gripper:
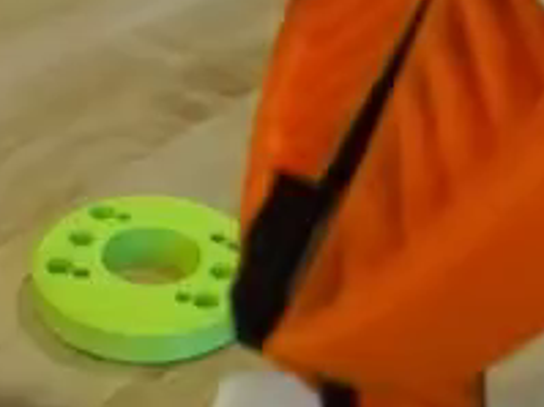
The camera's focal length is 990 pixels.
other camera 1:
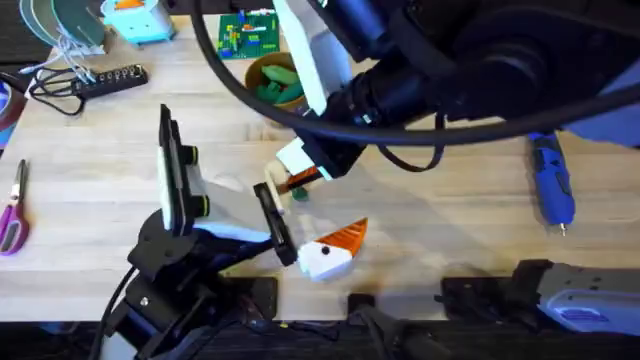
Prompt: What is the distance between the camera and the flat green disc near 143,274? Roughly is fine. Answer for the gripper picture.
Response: 44 centimetres.

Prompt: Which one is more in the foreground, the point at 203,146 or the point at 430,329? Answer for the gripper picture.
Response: The point at 430,329.

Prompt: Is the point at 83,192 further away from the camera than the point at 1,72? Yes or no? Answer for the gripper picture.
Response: No.

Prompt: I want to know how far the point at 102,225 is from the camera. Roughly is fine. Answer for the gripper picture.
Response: 44 centimetres.

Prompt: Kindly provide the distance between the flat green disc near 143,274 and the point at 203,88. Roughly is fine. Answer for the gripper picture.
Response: 17 centimetres.

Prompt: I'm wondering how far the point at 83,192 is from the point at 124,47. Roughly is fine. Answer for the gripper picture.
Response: 15 centimetres.

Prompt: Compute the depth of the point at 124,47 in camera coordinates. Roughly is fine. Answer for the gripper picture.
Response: 61 centimetres.

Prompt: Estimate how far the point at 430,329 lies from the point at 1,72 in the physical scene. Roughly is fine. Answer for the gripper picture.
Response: 48 centimetres.

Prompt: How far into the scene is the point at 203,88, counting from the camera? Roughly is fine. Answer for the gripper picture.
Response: 58 centimetres.

